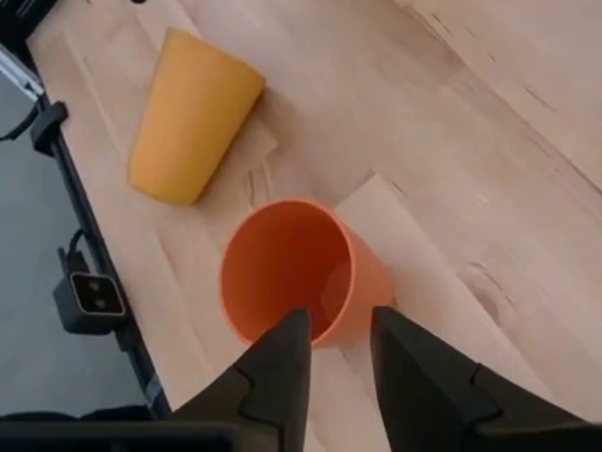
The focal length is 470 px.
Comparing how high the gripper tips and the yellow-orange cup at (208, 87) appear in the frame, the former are lower.
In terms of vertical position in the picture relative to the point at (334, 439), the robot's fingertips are further up.
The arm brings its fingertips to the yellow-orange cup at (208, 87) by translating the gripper 7.9 cm left, 4.3 cm up and 26.8 cm forward.
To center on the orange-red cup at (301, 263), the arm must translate left.
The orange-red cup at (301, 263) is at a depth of 29.6 cm.
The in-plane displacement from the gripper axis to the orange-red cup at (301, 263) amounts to 1.0 cm left and 6.0 cm down.
